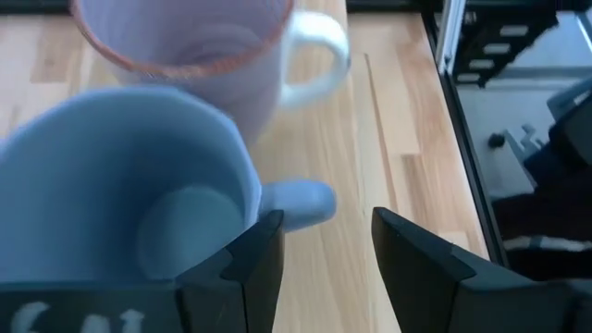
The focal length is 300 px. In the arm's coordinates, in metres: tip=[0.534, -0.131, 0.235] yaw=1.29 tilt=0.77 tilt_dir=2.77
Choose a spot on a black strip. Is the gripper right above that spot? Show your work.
Black strip: pixel (492, 237)
Where the gripper would land: (305, 254)
Offset right in the image ≈ 0.238 m
Offset up in the image ≈ 0.041 m
Image right, in the arm's axes = (cos(yaw), sin(yaw)) = (cos(1.29), sin(1.29)) = (0.277, 0.961)
Image up, in the arm's axes = (-sin(yaw), cos(yaw)) = (-0.961, 0.277)
Move = offset right × image right + offset up × image up = 0.238 × (0.277, 0.961) + 0.041 × (-0.961, 0.277) = (0.027, 0.240) m
New position = tip + move = (0.534, -0.131) + (0.027, 0.240) = (0.561, 0.109) m
Distance to move = √(0.027² + 0.240²) = 0.242 m
Lined up (within 0.02 m)? 0.242 ≥ 0.02, so no
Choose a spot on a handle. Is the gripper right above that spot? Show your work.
Handle: pixel (313, 29)
Where the gripper would land: (305, 254)
Offset right in the image ≈ -0.004 m
Offset up in the image ≈ 0.084 m
Image right, in the arm's axes = (cos(yaw), sin(yaw)) = (cos(1.29), sin(1.29)) = (0.277, 0.961)
Image up, in the arm's axes = (-sin(yaw), cos(yaw)) = (-0.961, 0.277)
Move = offset right × image right + offset up × image up = -0.004 × (0.277, 0.961) + 0.084 × (-0.961, 0.277) = (-0.082, 0.019) m
New position = tip + move = (0.534, -0.131) + (-0.082, 0.019) = (0.452, -0.112) m
Distance to move = √((-0.082)² + 0.019²) = 0.084 m
Lined up (within 0.02 m)? 0.084 ≥ 0.02, so no
